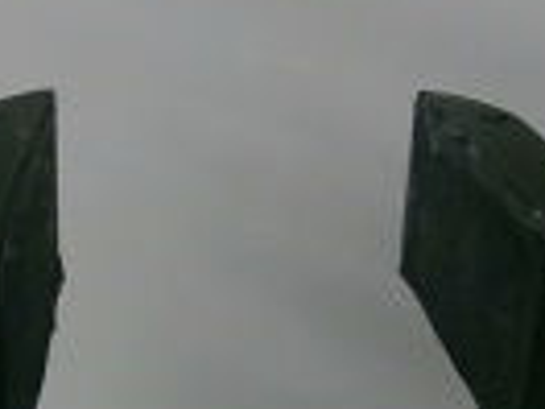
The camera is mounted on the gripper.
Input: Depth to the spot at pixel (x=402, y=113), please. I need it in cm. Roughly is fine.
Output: around 18 cm
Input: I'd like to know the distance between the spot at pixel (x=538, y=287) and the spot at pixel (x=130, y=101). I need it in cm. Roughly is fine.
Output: around 13 cm
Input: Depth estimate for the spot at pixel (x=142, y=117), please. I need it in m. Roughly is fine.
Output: around 0.19 m
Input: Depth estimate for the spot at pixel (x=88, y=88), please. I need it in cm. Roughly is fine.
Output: around 19 cm
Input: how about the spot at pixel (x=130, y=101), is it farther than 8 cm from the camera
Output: yes
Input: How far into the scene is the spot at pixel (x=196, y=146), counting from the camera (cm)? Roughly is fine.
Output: around 18 cm
